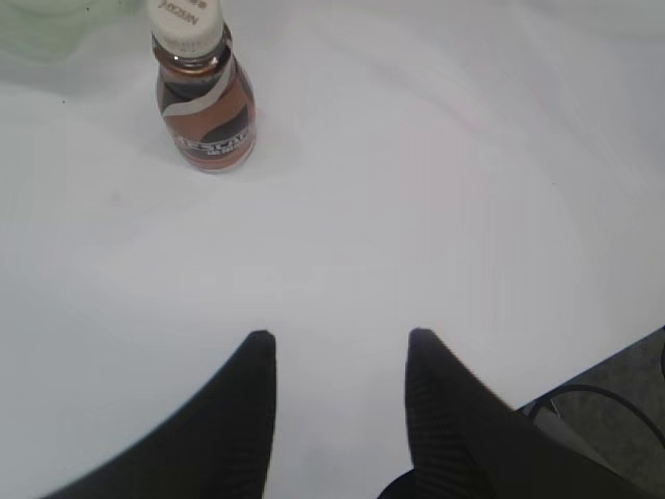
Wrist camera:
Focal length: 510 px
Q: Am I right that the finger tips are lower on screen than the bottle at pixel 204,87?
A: yes
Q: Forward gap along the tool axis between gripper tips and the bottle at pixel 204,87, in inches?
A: 7.0
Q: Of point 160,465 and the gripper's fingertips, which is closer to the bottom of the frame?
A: point 160,465
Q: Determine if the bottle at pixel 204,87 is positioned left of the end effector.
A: yes
